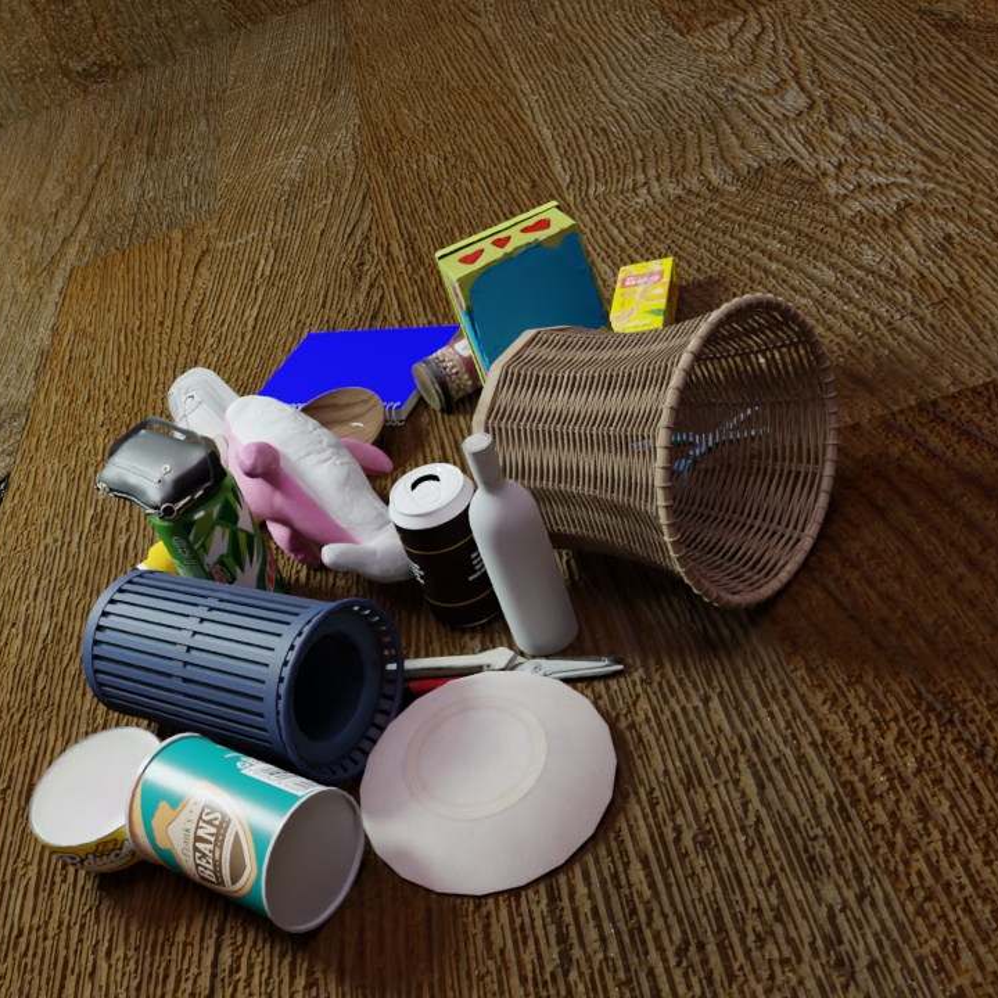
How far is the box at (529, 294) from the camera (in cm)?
114.2
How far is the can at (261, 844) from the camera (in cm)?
90.9
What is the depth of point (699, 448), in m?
1.109
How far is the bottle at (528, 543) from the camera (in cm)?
96.6
